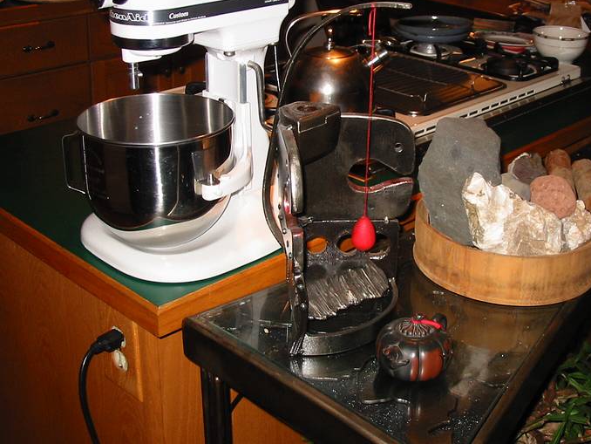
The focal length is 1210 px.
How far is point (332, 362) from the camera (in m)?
1.420
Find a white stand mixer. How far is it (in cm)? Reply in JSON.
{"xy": [235, 45], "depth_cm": 164.2}
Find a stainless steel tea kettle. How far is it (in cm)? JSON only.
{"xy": [333, 71], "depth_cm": 192.7}
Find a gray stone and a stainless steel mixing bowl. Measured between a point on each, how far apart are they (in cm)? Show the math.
Gray stone: pixel (455, 169), depth ≈ 154.5 cm
Stainless steel mixing bowl: pixel (152, 165), depth ≈ 150.1 cm
Gap in the image plane ≈ 38.0 cm
Depth gap = 154.5 − 150.1 = 4.4 cm
Straight-line distance = √(gap in the image plane² + depth gap²) = √(38.0² + 4.4²) = 38.3 cm
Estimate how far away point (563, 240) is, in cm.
155.1
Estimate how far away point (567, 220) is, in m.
1.561
